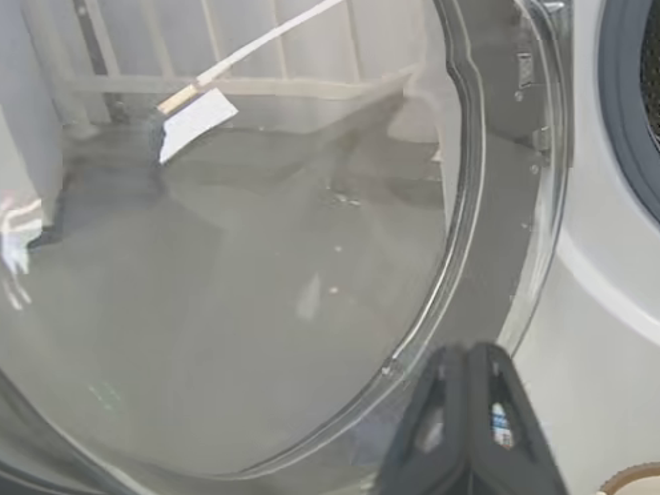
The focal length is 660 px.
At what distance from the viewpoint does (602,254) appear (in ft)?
1.612

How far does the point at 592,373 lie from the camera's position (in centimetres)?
53.1

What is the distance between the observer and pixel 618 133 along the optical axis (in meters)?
0.436

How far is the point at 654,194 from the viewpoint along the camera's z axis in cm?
44.7

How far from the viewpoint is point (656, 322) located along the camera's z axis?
49.0 centimetres
